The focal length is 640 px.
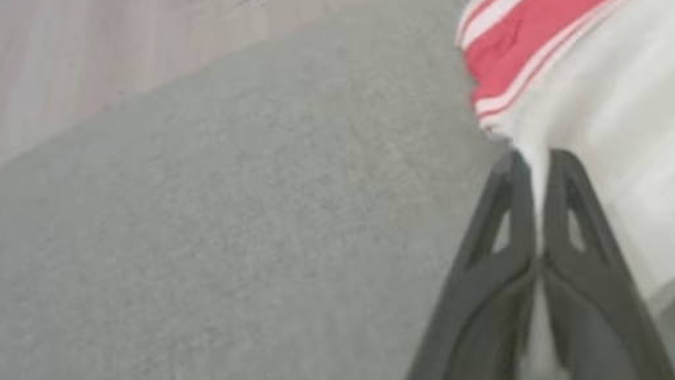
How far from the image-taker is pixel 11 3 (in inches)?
54.65

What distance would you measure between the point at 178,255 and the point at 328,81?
89 millimetres

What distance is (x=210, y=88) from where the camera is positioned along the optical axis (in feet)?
1.063

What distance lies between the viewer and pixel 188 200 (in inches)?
10.61

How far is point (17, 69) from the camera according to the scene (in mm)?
1208

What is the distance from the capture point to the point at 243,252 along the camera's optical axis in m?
0.236

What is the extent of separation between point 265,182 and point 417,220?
0.069m

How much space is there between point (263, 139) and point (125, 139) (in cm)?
8.2

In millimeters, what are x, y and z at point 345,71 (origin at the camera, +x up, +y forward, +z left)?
(51, 280, -3)

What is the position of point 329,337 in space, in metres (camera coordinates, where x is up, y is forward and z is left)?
(-0.042, 0.198, 0.001)

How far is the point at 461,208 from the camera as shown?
201 mm

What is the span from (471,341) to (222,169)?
211 mm

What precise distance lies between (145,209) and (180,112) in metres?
0.057

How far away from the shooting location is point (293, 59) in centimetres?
30.7

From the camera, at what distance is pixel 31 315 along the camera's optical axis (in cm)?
27.2

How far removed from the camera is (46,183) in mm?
330

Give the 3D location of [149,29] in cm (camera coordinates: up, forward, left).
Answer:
(26.4, 113.5, 29.5)
